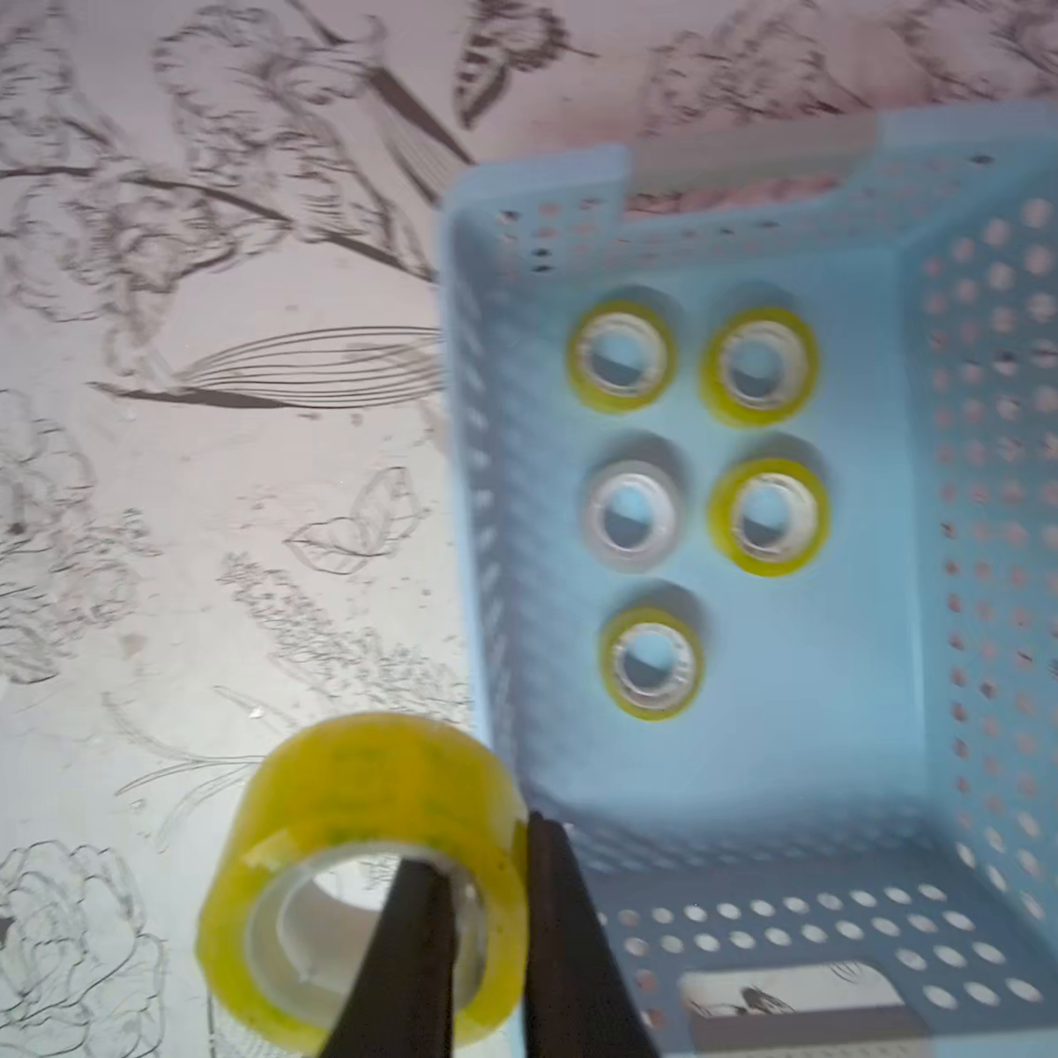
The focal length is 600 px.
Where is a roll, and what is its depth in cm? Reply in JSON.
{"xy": [771, 497], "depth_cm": 27.6}
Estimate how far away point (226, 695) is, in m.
0.29
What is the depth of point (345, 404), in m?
0.28
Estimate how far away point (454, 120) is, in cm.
27.5
